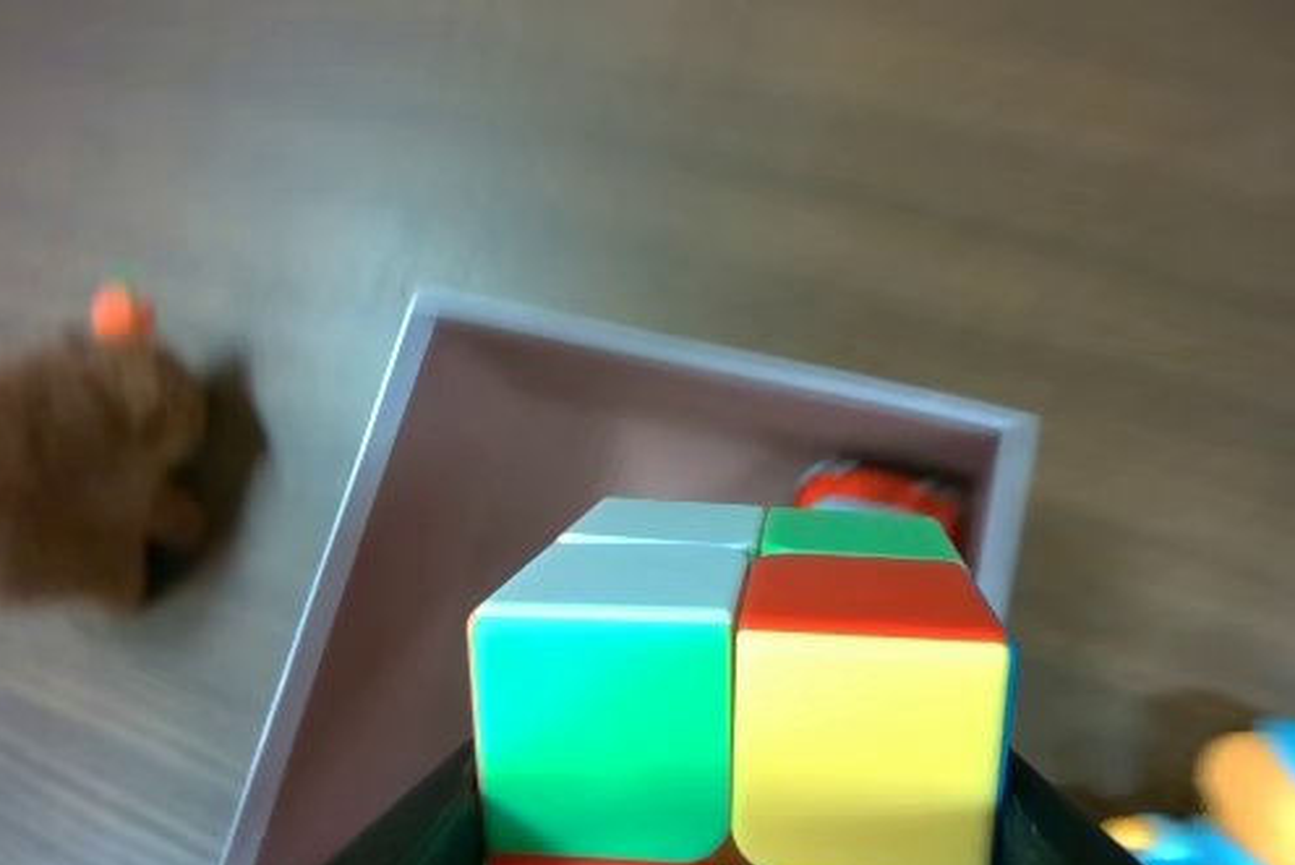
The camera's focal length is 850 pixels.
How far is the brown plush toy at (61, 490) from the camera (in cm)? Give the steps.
True size ≈ 9.7 cm
Edges: (61, 341), (61, 602)
Size in pixels = 602 − 341 = 261 px
Depth = focal length × true size / size in pixels = 850 × 9.7 / 261 = 31.6 cm
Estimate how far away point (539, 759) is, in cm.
7.9
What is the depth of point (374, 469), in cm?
26.0
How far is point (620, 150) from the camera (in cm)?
37.5
